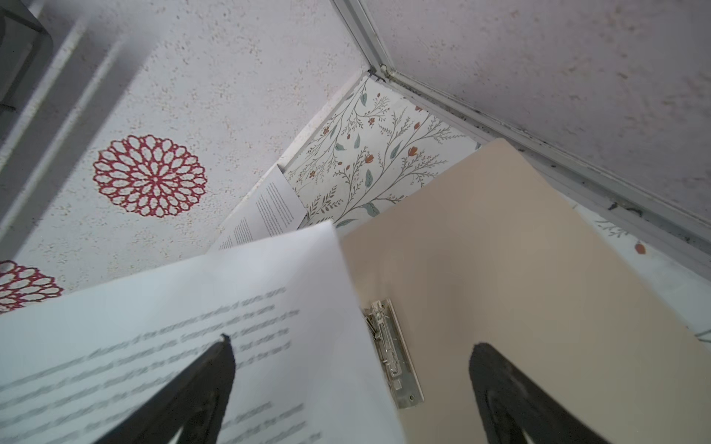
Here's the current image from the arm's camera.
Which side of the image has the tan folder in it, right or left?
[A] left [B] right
B
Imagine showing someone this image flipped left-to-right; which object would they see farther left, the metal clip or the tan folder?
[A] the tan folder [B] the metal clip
A
